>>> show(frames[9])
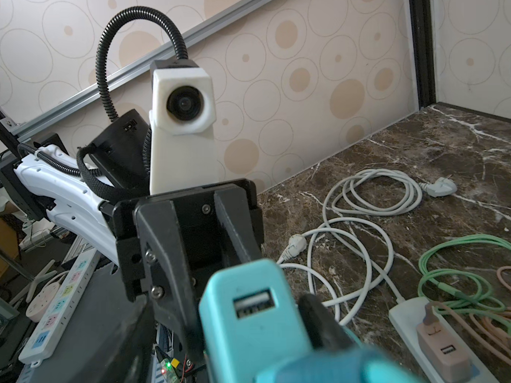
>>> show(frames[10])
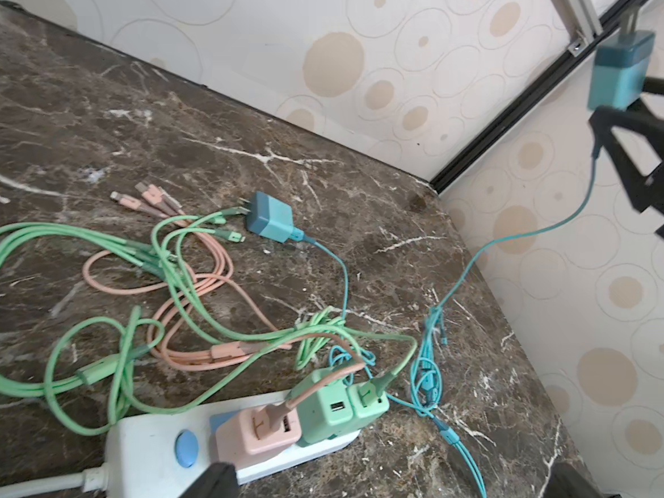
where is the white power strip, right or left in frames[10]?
Left
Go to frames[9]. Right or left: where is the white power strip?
Right
